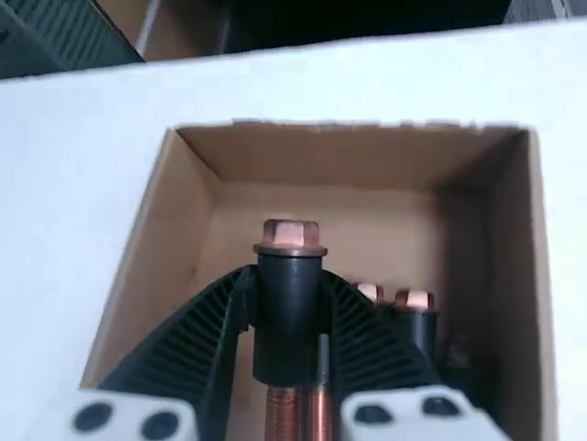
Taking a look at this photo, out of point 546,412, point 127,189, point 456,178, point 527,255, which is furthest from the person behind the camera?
point 127,189

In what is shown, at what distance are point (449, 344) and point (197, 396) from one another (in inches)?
5.90

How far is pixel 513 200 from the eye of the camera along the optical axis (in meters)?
0.19

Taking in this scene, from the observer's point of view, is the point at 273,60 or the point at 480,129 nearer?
the point at 480,129

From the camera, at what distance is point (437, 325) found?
0.21 metres

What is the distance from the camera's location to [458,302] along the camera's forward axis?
0.681 ft

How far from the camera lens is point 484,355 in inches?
7.52

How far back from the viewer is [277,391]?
12.9cm

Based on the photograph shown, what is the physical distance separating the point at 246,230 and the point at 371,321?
0.516 feet

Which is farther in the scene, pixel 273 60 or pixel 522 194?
pixel 273 60

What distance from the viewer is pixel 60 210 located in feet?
0.96

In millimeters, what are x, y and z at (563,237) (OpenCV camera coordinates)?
(129, 11, 197)

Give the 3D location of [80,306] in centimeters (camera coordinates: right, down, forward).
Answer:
(-13.0, 5.7, 25.9)

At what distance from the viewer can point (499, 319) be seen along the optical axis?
0.19 meters

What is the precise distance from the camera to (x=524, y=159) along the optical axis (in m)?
0.18

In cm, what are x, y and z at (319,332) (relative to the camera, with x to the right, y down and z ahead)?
(0.9, 3.8, 13.4)

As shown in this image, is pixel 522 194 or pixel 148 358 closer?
pixel 148 358

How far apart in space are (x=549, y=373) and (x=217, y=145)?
0.19 metres

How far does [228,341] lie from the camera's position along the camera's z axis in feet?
0.34

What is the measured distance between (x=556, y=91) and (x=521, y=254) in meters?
0.12

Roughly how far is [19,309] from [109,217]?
8.0 cm

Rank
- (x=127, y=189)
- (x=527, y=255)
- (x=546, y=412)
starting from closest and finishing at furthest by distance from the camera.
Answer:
(x=546, y=412) → (x=527, y=255) → (x=127, y=189)

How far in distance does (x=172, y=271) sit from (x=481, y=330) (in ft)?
0.54
